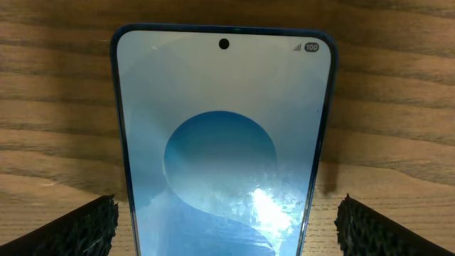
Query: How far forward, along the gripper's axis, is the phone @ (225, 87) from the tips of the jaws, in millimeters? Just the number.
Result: 6
